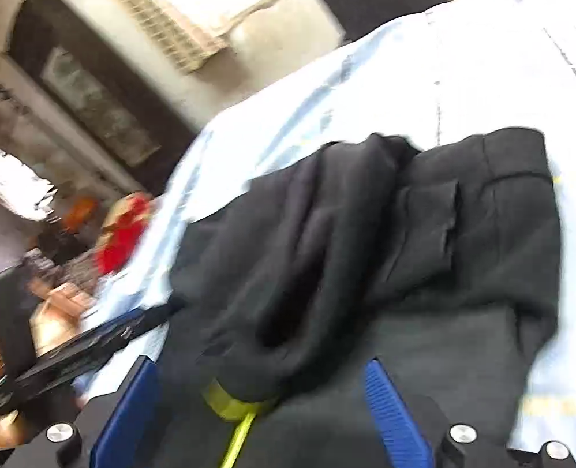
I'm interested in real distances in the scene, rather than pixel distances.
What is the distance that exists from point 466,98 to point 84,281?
2809 millimetres

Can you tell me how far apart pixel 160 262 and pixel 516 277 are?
20.07 inches

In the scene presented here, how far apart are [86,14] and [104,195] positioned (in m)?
1.56

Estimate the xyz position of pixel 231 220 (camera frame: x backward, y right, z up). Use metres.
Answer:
(-0.365, -0.059, 0.015)

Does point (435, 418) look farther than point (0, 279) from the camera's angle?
No

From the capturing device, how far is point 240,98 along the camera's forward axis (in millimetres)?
1746

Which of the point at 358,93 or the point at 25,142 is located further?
the point at 25,142

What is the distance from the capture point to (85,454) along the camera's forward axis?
0.199 ft

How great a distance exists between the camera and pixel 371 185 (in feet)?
0.82

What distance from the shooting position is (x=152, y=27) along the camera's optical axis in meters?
1.32

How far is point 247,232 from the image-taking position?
34.2 cm

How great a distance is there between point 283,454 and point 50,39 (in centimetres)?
217.6

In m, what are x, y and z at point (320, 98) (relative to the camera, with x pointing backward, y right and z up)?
(-0.546, 0.055, 0.220)

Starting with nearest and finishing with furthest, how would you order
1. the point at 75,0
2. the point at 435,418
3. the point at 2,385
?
the point at 435,418
the point at 2,385
the point at 75,0

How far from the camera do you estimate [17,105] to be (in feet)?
6.21

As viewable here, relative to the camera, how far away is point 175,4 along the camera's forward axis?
1256 mm

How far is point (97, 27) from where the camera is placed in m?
1.51

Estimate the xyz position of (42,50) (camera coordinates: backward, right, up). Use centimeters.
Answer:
(-149.6, -137.7, 112.6)

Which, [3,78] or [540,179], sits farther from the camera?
[3,78]

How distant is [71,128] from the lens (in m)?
2.02

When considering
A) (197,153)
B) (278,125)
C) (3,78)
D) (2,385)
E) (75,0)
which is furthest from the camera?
(3,78)

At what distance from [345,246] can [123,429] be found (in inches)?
7.00

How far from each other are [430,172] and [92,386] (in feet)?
1.62
